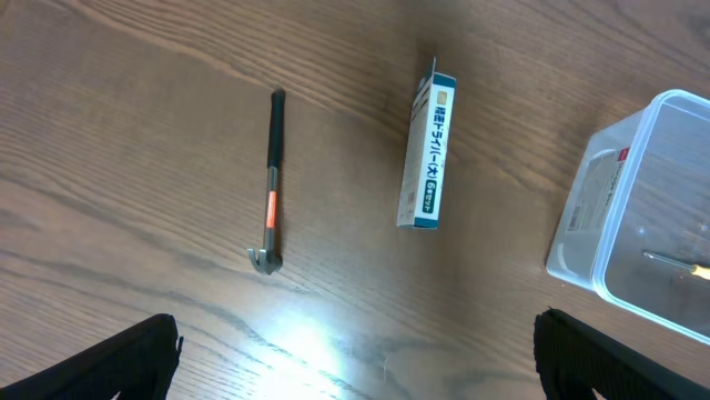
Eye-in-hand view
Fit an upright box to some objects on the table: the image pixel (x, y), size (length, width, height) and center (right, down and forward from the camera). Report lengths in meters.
- white and blue box: [425, 159], [0.139, 0.030, 0.078], [0.063, -0.042, 0.343] m
- black hammer: [267, 261], [0.184, 0.023, 0.061], [-0.078, -0.025, 0.347] m

